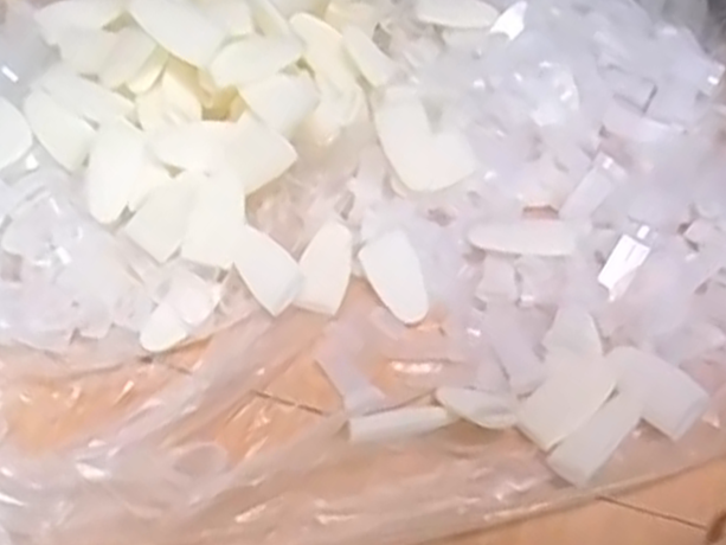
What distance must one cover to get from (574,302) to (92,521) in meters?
0.221

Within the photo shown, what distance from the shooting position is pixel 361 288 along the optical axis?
1.406 feet

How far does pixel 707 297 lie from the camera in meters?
0.412

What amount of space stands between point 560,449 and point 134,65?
0.269 m

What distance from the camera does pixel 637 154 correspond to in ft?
1.519

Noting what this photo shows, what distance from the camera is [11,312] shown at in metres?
0.415

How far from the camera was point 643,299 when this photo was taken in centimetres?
40.9

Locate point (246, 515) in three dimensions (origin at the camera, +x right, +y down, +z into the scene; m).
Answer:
(-0.045, 0.094, 0.357)

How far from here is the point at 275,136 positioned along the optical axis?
418 millimetres

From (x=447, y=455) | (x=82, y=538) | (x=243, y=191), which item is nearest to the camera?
(x=82, y=538)

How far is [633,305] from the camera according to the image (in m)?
0.409

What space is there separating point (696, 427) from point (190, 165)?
0.803 feet

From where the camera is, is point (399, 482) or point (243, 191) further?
point (243, 191)

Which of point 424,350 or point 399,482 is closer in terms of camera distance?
point 399,482

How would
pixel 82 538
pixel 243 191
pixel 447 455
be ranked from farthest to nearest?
pixel 243 191, pixel 447 455, pixel 82 538

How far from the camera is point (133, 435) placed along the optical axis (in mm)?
375

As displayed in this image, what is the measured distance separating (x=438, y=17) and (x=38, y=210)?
0.742 feet

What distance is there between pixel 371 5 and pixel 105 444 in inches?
9.73

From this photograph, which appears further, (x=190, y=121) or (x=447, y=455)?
(x=190, y=121)

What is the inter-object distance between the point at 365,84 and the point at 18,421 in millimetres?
229

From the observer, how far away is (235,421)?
0.392m

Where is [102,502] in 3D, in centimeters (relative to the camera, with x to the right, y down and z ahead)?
(-9.7, 8.6, 34.3)

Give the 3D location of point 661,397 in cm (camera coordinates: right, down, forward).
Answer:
(11.9, 5.0, 37.6)
